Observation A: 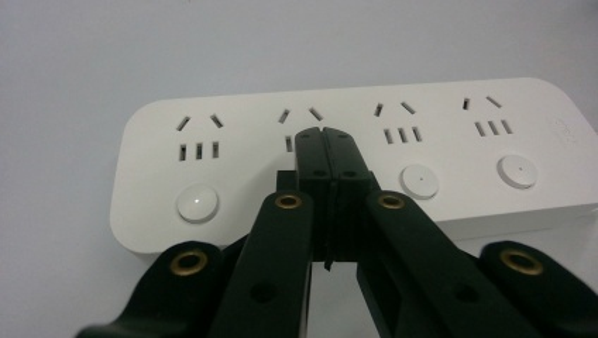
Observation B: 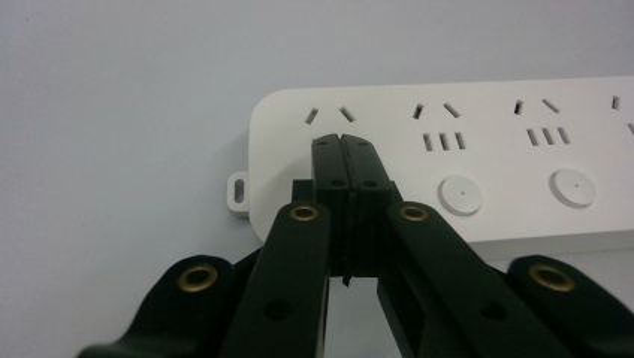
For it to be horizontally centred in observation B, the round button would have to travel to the left.
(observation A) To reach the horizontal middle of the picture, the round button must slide right.
